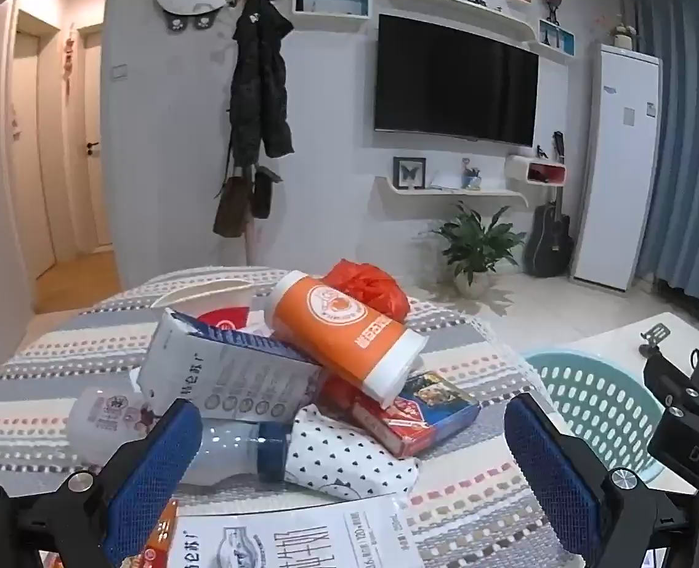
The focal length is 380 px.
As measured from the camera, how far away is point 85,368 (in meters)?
0.319

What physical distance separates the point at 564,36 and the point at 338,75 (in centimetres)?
163.6

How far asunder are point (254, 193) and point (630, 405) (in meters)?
1.485

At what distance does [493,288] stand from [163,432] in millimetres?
2357

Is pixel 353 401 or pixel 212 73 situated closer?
pixel 353 401

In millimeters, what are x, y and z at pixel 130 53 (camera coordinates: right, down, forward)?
(-1027, -1087, 1312)

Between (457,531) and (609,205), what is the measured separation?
8.523 ft

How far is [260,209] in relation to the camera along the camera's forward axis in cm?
157.3

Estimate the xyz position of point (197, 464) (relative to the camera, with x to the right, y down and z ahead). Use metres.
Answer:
(-0.098, 0.114, 0.209)

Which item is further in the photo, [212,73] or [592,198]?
[592,198]

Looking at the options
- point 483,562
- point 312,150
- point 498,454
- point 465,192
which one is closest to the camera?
point 483,562

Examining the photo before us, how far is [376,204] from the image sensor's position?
2009 millimetres

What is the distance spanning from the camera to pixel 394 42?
1.610 m

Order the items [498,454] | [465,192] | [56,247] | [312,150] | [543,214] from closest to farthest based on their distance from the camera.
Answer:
[498,454] → [312,150] → [465,192] → [543,214] → [56,247]

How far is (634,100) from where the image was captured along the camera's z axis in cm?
171.2

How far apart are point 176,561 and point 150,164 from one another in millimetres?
1819

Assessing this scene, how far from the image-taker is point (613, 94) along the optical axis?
1785 millimetres

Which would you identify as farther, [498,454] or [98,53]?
[98,53]

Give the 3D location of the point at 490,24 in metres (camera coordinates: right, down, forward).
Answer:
(0.822, -1.533, 1.739)

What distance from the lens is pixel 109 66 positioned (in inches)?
51.21

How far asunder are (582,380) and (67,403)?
669mm

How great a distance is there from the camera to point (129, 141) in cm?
149.3

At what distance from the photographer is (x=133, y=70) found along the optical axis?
1.355m
